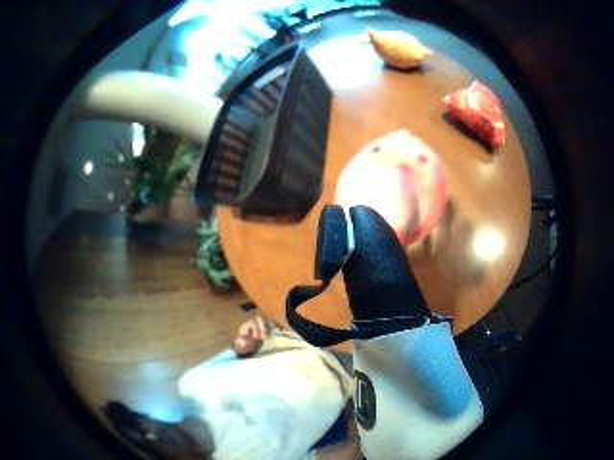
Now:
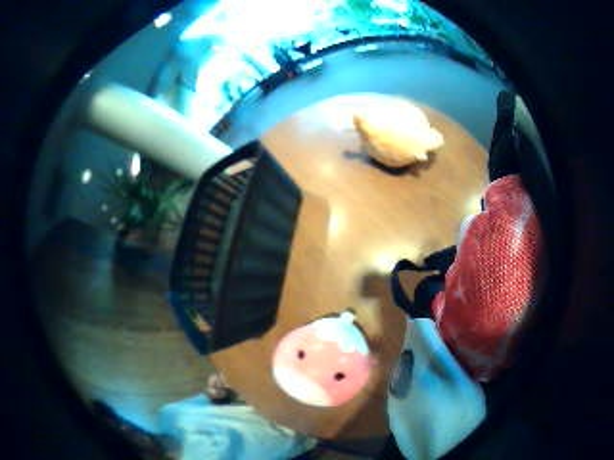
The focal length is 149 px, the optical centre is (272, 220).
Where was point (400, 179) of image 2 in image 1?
[410, 76]
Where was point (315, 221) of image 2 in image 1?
[354, 106]
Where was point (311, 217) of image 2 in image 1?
[349, 105]
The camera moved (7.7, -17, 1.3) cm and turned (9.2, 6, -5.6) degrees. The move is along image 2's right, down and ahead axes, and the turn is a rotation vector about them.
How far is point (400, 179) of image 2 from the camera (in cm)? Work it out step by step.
Same point in image 1: (410, 76)
Lens distortion: too large to triangulate
Estimated depth: about 18.4 cm
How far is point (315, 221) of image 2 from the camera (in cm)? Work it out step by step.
Same point in image 1: (354, 106)
Lens distortion: too large to triangulate
Estimated depth: about 25.4 cm
